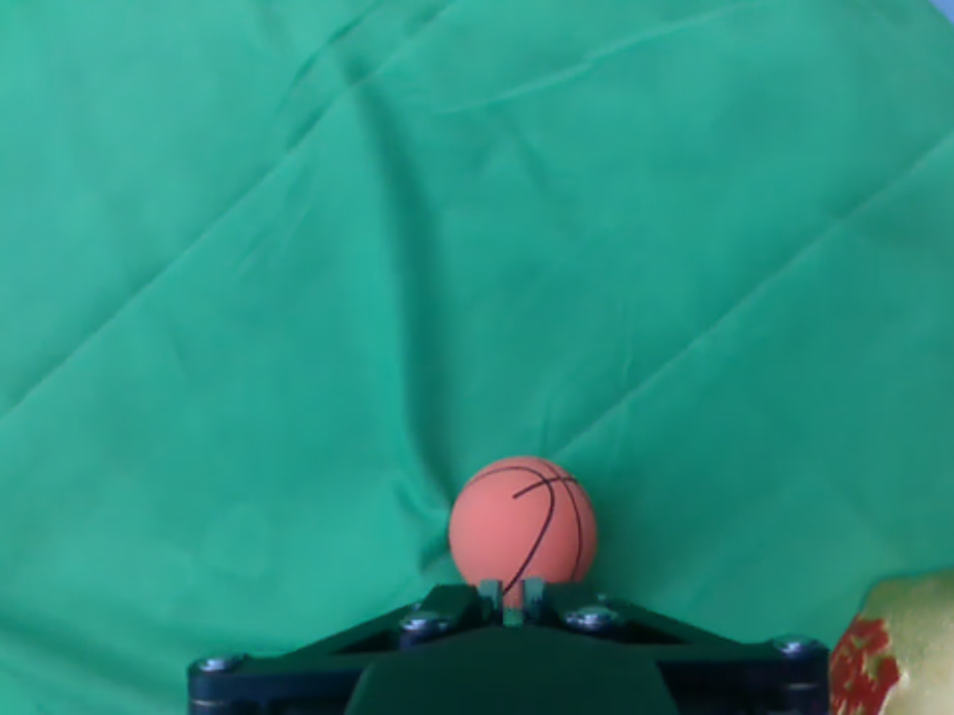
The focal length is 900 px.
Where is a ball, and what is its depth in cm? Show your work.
Pixel: (521, 525)
Opposite edges: (454, 555), (589, 500)
Apparent span = √((589 − 454)² + (555 − 500)²) = 146 px
True span ≈ 5.8 cm
Distance = focal length × true span / apparent span = 900 × 5.8 / 146 = 35.8 cm
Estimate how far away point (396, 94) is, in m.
0.403
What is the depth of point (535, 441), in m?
0.396
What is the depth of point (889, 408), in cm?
38.4
